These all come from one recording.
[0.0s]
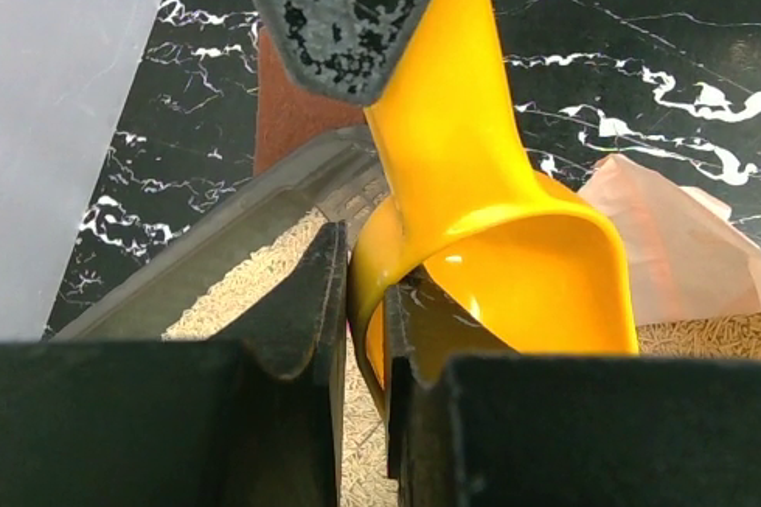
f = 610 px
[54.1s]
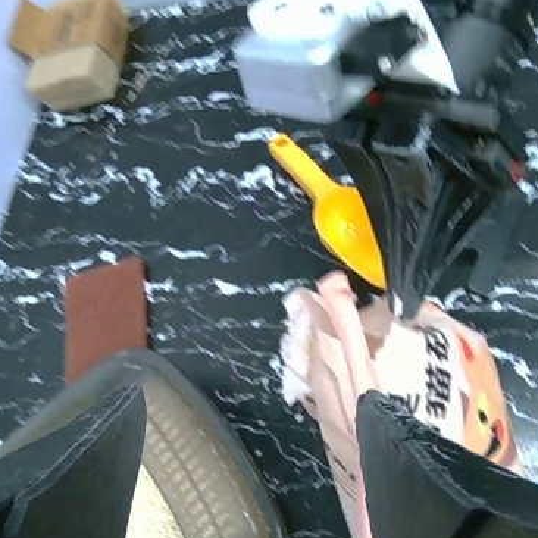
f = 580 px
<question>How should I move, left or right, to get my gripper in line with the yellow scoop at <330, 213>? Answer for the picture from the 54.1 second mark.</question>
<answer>right</answer>
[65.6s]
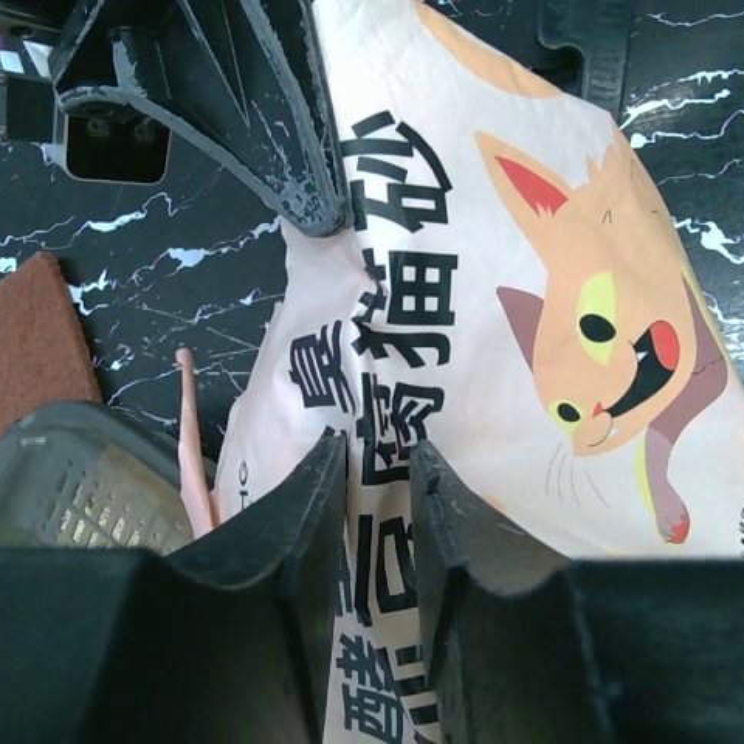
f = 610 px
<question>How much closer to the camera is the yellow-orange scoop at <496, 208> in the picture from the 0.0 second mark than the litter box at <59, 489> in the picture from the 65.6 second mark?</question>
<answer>17.7 cm</answer>
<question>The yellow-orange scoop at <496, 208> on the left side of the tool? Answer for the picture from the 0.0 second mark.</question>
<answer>no</answer>
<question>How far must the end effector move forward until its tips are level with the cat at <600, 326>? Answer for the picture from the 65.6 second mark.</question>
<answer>4.0 cm</answer>
